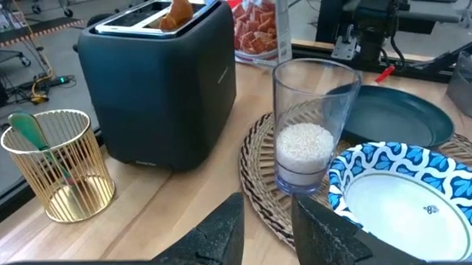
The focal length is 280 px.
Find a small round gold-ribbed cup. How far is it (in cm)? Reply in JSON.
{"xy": [76, 196], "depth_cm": 31.1}
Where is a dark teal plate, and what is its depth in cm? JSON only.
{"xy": [393, 116], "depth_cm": 47.9}
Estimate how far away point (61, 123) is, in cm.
31.1
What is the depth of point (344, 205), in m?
0.278
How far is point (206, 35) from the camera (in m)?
0.326
